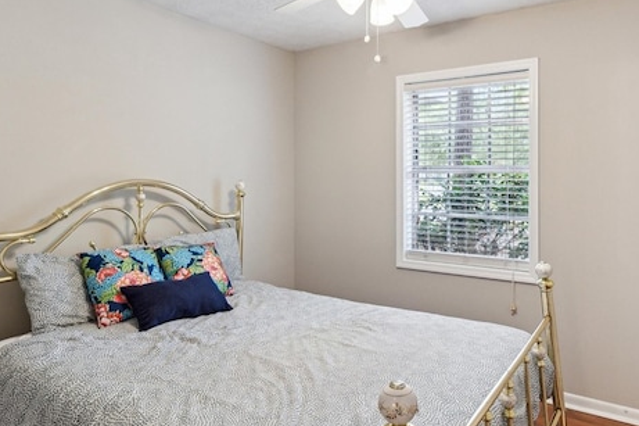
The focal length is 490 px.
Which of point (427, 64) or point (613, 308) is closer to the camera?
point (613, 308)

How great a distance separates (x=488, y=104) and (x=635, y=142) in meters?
0.94

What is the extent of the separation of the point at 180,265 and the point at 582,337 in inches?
96.8

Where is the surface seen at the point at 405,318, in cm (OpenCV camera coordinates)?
(45, 54, 250)

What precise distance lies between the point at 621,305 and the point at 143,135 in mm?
3107

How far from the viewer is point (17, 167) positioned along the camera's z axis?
2.59 metres

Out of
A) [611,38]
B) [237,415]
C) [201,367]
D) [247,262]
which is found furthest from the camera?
[247,262]

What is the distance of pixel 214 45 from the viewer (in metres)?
3.53

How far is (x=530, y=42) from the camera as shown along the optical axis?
3.02 metres

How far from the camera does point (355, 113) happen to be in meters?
3.88

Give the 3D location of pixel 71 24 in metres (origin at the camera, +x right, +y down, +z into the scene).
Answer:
(-1.38, -1.05, 2.78)

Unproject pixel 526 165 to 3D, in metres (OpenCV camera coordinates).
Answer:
(1.37, -0.31, 3.13)

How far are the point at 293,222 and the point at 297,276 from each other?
0.48m

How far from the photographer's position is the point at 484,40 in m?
3.20

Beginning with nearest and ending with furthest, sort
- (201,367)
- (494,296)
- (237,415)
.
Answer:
(237,415) < (201,367) < (494,296)

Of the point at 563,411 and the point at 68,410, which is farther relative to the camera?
the point at 563,411

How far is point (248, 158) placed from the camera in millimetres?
3848

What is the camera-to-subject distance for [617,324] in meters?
2.82

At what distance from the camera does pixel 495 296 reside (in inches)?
128

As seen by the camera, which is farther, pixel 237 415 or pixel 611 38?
pixel 611 38

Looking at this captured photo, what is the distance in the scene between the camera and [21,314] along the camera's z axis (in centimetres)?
266

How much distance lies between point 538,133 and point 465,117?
547 millimetres

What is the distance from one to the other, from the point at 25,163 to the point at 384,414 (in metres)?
2.45
